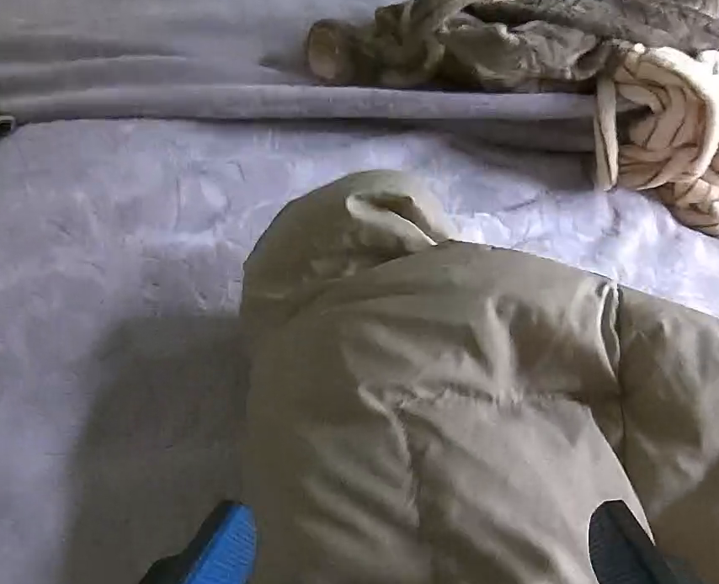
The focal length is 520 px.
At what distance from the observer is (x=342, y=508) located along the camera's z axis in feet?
0.449

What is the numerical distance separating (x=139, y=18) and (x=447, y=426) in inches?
26.20

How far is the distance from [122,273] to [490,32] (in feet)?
1.045

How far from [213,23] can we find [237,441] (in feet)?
1.765

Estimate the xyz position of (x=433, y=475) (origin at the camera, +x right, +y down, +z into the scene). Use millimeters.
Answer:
(19, 49, 133)

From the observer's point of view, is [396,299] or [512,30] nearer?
[396,299]

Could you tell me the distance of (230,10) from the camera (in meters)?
0.606

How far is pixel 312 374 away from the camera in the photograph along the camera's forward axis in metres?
0.170

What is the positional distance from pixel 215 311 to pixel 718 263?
449mm

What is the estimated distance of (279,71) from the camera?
48.2cm

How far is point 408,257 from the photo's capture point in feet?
0.607

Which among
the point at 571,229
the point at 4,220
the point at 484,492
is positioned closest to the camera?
the point at 484,492

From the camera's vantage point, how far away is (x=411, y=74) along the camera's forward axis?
451 mm

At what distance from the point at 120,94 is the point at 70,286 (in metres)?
0.228

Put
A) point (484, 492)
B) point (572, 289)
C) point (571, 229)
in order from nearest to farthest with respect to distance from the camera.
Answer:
1. point (484, 492)
2. point (572, 289)
3. point (571, 229)

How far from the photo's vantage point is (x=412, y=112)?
1.401 feet

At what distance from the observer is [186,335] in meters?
0.278

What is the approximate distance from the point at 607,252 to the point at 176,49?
0.464 meters

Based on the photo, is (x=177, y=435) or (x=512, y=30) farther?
(x=512, y=30)

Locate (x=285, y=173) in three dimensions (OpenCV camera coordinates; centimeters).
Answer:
(-5.7, -9.1, 39.3)

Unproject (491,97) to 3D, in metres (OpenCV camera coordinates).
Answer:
(0.106, -0.167, 0.412)

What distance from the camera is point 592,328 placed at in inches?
6.06

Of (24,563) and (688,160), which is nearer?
(24,563)
